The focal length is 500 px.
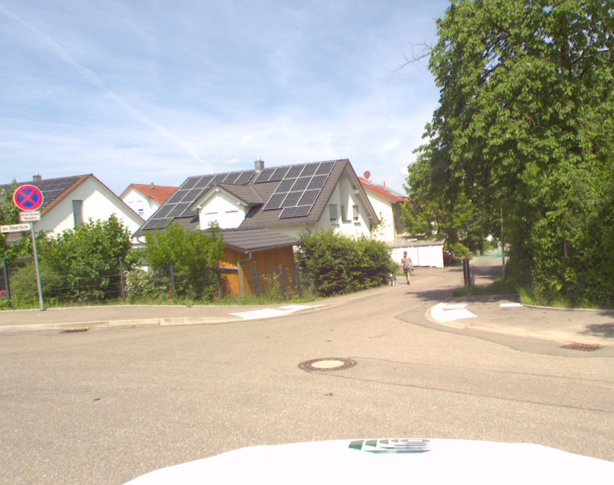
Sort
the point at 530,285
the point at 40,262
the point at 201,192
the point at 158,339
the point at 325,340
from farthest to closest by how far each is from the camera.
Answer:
the point at 201,192 > the point at 40,262 > the point at 530,285 > the point at 158,339 > the point at 325,340

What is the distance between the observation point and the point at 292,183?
32.0 meters

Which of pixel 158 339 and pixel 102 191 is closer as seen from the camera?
pixel 158 339

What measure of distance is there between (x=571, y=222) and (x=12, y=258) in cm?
1457

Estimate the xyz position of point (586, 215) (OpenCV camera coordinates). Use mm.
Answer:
(5873, -572, 9702)

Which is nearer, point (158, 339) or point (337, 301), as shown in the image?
point (158, 339)

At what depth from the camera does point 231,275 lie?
15.9 m

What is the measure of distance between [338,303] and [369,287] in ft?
25.9

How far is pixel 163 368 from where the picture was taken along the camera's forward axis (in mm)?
6932

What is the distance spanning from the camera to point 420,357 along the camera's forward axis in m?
6.74

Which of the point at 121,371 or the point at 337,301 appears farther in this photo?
the point at 337,301

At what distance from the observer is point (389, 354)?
7.11 meters

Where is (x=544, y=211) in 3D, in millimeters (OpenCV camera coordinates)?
(5949, -774, 11715)

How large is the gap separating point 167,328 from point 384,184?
48553 millimetres

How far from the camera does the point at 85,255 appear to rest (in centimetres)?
1393

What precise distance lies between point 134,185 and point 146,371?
59.5 m

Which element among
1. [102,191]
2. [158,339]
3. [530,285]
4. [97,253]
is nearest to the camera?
[158,339]

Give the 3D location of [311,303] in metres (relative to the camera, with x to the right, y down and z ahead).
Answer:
(0.25, 1.89, 15.61)

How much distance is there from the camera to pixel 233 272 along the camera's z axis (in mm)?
15838

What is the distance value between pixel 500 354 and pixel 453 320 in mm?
3393

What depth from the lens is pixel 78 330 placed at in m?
10.9

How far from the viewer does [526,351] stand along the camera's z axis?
6.59 metres

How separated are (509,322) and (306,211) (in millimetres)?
20185
